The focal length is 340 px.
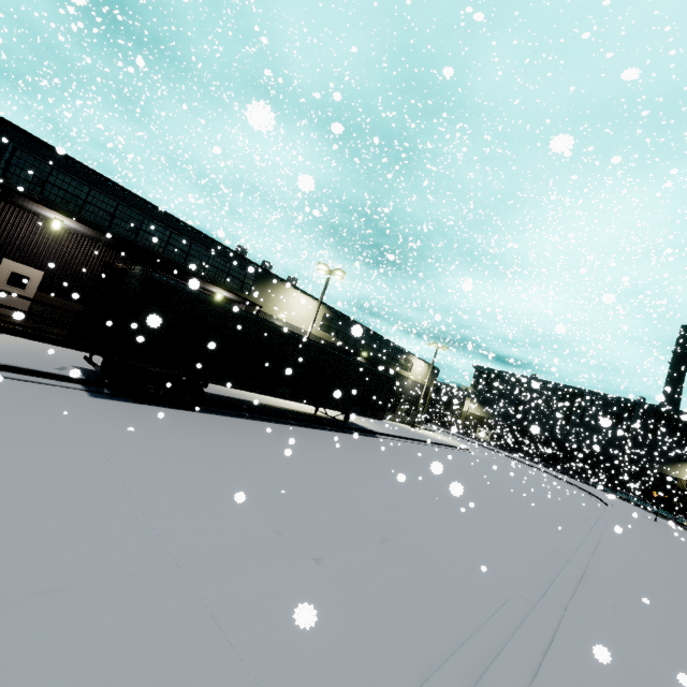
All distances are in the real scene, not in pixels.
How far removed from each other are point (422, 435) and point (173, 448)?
26.4m

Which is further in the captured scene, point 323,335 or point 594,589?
point 323,335

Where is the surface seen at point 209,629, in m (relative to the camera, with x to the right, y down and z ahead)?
(-1.27, 2.72, 3.27)

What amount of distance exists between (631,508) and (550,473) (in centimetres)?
1011

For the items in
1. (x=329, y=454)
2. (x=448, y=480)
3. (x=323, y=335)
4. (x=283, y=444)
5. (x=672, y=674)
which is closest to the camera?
(x=672, y=674)

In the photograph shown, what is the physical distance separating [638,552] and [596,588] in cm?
769

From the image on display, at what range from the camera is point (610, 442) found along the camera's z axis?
61062mm

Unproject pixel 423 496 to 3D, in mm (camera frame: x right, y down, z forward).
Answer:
(2539, 4857, 10906)

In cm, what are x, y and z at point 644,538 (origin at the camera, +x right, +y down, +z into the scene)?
(1387, 898, 1583)

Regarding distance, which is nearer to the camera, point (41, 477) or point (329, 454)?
point (41, 477)

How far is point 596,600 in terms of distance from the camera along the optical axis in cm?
652

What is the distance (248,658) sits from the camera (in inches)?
122

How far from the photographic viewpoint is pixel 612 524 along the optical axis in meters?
16.7

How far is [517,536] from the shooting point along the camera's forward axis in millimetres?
10086

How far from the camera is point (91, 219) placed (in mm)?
16438

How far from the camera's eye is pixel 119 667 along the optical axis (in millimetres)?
2652

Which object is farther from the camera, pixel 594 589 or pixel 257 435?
pixel 257 435

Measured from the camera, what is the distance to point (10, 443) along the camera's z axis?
5469mm

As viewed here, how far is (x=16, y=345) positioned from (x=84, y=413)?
6221 millimetres

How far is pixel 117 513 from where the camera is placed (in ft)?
15.1

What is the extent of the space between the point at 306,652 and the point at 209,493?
11.2ft

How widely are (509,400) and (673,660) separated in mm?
74799

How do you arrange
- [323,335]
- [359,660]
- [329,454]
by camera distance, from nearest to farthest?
[359,660], [329,454], [323,335]
